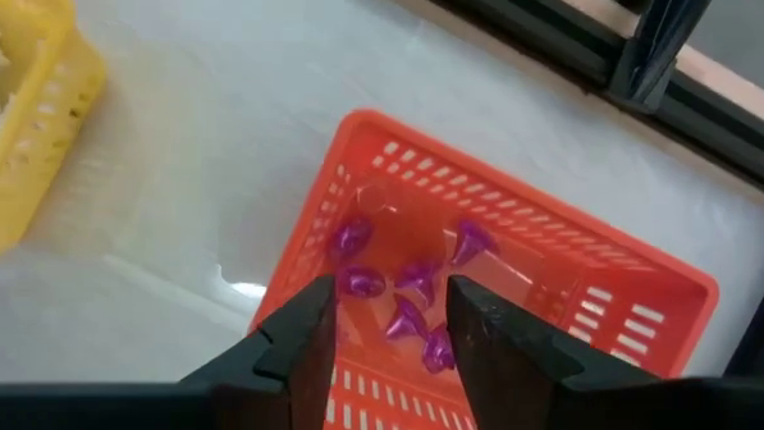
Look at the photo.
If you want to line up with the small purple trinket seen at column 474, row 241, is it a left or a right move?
Right
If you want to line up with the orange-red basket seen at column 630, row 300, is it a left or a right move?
Right
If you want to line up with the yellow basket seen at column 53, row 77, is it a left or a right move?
Left
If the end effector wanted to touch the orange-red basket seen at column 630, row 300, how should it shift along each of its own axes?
Right 105 mm, down 36 mm, forward 61 mm
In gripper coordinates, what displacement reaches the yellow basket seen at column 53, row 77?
Left 110 mm, up 55 mm, forward 45 mm
